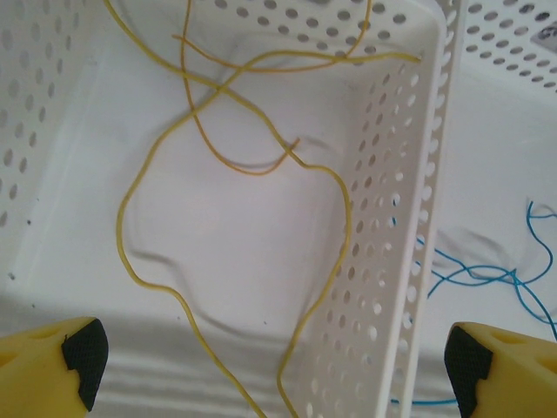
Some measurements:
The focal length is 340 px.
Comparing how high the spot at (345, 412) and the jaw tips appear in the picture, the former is lower.
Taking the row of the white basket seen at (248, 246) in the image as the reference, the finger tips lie below it.
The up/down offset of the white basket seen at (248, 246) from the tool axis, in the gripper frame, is 50 mm down.
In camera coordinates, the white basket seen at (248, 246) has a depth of 231 mm.
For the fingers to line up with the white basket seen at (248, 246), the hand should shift 18 mm left.
